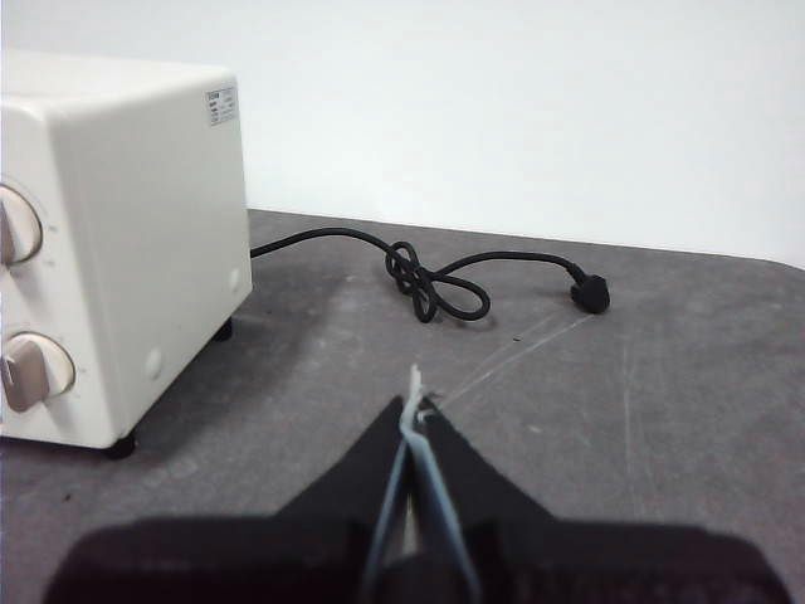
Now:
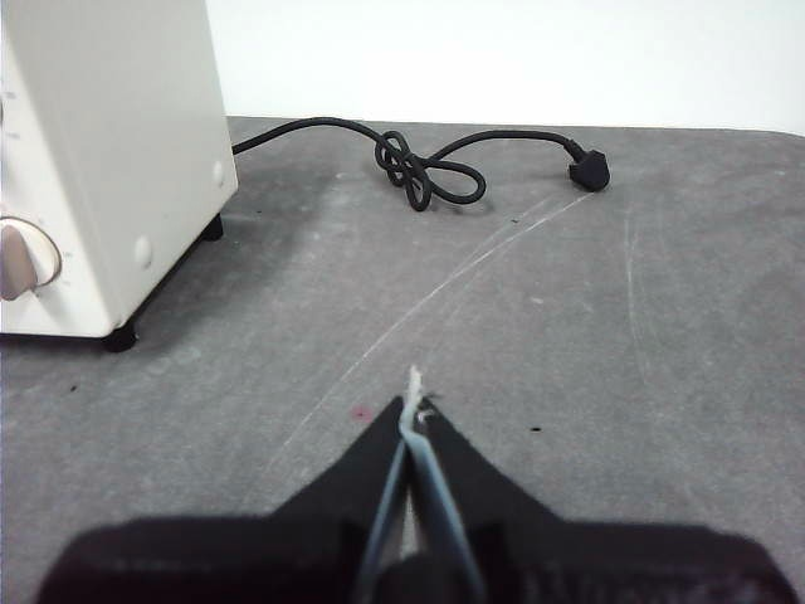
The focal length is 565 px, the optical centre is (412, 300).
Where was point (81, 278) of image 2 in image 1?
[91, 391]
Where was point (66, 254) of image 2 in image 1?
[81, 370]
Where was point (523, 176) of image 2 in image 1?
[527, 292]
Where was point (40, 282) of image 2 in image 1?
[52, 393]
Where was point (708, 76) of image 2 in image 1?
[707, 206]
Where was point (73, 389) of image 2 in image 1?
[67, 498]
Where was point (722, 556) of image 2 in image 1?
on the gripper
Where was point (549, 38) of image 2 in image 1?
[556, 162]
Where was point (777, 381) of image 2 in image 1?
[771, 539]
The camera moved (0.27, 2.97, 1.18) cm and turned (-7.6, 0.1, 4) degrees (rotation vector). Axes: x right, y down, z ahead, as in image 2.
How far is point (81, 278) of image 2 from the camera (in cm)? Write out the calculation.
Same point in image 1: (91, 391)
Lens distortion: small
With the camera's turn undone = (91, 391) rotated by (7.6, -0.1, -4) degrees = (99, 337)
Disparity in y = 337 − 278 = 59 px
Pixels from centre = 337 − 300 = 37 px
Depth = (focal length × move down − pixels from centre × move ahead) / disparity = (565 × 2.97 − 37 × 1.18) / 59 = (1678.05 − 43.66) / 59 = 1634.39 / 59 = 27.7 cm
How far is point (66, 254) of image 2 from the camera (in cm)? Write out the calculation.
Same point in image 1: (81, 370)
Lens distortion: small
With the camera's turn undone = (81, 370) rotated by (7.6, -0.1, -4) degrees = (86, 317)
Disparity in y = 317 − 254 = 63 px
Pixels from centre = 317 − 300 = 17 px
Depth = (focal length × move down − pixels from centre × move ahead) / disparity = (565 × 2.97 − 17 × 1.18) / 63 = (1678.05 − 20.06) / 63 = 1657.99 / 63 = 26.3 cm
